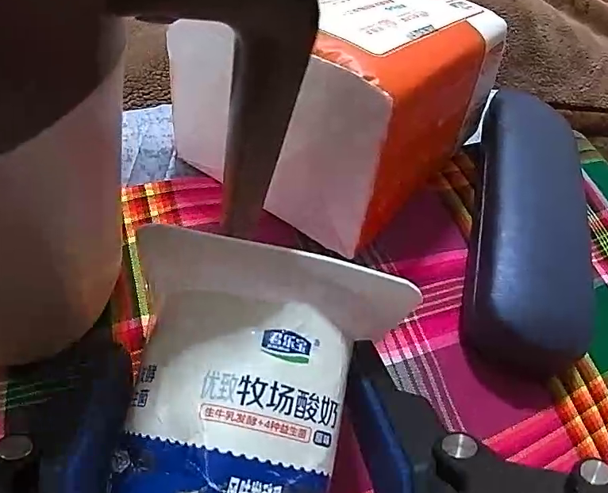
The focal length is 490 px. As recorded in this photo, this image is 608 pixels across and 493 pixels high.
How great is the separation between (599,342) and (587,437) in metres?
0.04

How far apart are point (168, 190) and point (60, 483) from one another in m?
0.13

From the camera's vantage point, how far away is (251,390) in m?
0.09

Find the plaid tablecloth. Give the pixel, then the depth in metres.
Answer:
[602, 422], 0.151 metres

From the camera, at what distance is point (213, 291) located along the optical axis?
0.10 metres

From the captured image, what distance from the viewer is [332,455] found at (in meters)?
0.10

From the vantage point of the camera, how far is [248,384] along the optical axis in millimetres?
88

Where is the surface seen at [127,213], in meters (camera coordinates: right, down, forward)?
(-0.064, -0.012, 0.168)

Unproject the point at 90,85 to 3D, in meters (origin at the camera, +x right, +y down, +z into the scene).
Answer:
(-0.035, -0.027, 0.072)

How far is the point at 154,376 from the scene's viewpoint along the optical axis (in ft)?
0.30

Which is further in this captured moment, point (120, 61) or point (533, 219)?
point (533, 219)

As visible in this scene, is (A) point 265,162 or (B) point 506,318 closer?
(A) point 265,162

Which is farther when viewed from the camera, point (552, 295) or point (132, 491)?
point (552, 295)

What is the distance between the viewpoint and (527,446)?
0.465 ft

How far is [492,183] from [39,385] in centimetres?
17.6

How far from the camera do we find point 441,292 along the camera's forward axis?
175 millimetres

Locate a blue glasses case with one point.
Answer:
[524,226]

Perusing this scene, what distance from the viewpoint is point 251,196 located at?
0.12 meters

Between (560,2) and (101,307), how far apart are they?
63.8 centimetres
